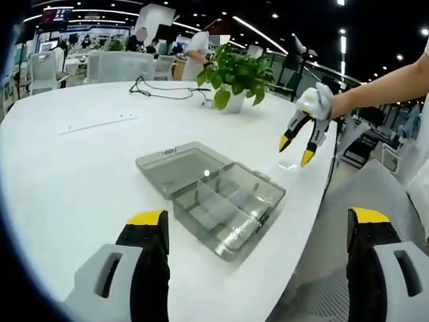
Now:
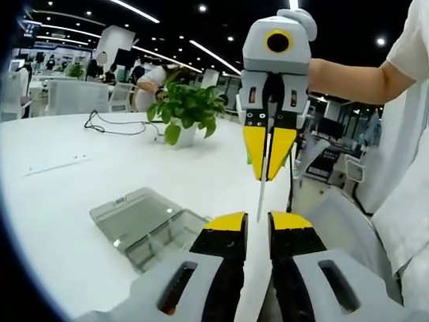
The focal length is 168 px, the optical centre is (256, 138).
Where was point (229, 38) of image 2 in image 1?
[274, 15]
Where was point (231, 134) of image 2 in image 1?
[277, 106]
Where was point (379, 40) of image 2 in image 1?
[423, 30]
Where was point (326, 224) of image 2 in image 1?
[367, 192]
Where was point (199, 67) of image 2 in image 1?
[243, 43]
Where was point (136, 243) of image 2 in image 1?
[183, 189]
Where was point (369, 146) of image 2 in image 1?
[407, 138]
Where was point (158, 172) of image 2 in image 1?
[207, 132]
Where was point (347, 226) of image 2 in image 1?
[386, 195]
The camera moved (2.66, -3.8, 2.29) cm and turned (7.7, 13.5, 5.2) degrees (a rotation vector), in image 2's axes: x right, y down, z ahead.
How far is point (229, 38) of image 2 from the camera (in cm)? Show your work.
Same point in image 1: (274, 15)
Lens distortion: too large to triangulate
Estimated depth: about 407.8 cm
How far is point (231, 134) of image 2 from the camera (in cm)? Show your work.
Same point in image 1: (277, 106)
Lens distortion: small
With the camera's turn undone = (277, 106) rotated by (-7.7, -13.5, -5.2) degrees = (235, 129)
Disparity in y = 129 - 134 = -5 px, too small to triangulate
Estimated depth: about 125.6 cm
